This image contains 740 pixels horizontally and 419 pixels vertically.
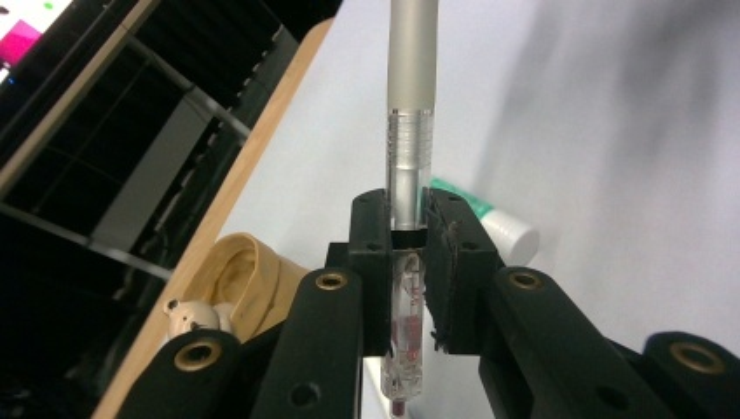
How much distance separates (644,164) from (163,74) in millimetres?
1853

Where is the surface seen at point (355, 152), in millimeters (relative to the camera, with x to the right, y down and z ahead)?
(-14, -54, 356)

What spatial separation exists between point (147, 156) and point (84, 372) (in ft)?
3.392

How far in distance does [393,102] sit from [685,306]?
0.168m

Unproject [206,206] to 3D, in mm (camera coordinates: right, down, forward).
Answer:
(-796, -16, 1843)

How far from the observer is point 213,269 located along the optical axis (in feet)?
0.863

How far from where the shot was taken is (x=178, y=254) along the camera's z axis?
175.9cm

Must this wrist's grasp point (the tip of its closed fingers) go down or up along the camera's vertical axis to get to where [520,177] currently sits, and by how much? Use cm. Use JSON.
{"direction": "up", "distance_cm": 2.8}

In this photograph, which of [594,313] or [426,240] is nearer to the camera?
[426,240]

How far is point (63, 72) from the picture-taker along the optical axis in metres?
1.035

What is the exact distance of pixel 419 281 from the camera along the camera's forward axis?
0.300 ft

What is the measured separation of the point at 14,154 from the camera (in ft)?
3.178

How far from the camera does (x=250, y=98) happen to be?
224.9 cm

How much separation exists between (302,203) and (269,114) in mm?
247

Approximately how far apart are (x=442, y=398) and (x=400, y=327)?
134mm

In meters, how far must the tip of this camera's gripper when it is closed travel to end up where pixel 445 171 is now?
0.176

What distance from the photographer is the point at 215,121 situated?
215.7 cm

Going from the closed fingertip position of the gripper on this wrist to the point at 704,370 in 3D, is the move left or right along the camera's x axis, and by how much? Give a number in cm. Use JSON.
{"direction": "right", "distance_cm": 3.8}

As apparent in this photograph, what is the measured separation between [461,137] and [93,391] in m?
1.981

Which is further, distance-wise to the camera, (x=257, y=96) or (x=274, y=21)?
(x=274, y=21)

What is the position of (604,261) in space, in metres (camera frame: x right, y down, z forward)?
(0.119, 0.026, 0.191)

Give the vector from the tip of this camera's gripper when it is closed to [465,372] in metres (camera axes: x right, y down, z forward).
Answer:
(0.041, 0.079, 0.088)

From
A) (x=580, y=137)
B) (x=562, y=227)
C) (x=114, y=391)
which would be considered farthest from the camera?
(x=114, y=391)

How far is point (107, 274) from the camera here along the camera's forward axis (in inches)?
61.71

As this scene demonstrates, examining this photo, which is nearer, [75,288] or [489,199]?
[489,199]

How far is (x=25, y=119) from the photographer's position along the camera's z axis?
3.214 feet

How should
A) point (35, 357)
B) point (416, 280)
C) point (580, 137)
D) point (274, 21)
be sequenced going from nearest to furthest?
point (416, 280)
point (580, 137)
point (35, 357)
point (274, 21)
